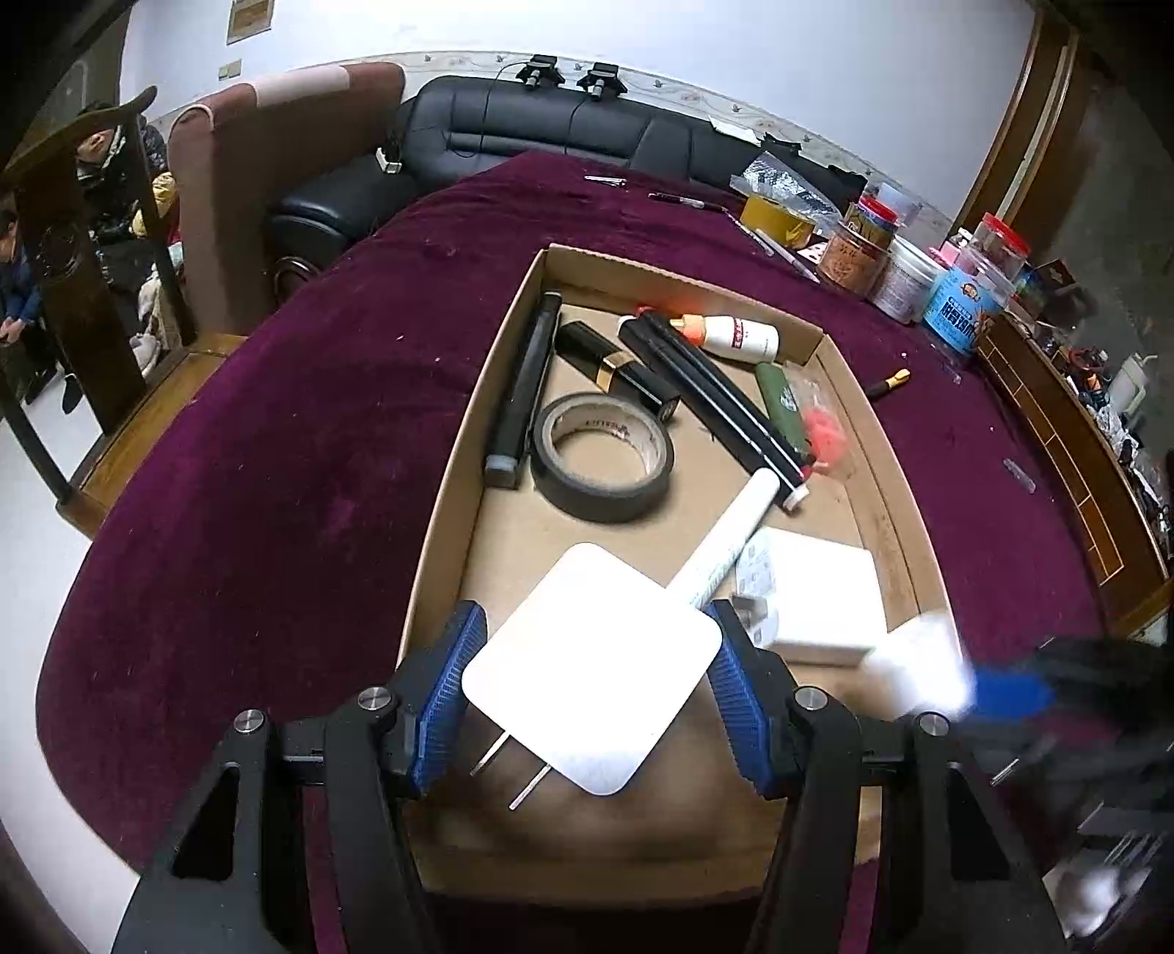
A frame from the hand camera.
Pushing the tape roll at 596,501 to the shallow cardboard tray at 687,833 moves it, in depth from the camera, closer
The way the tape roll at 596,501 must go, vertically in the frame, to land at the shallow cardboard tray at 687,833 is down.
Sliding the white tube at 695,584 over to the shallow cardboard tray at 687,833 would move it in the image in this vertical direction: down.
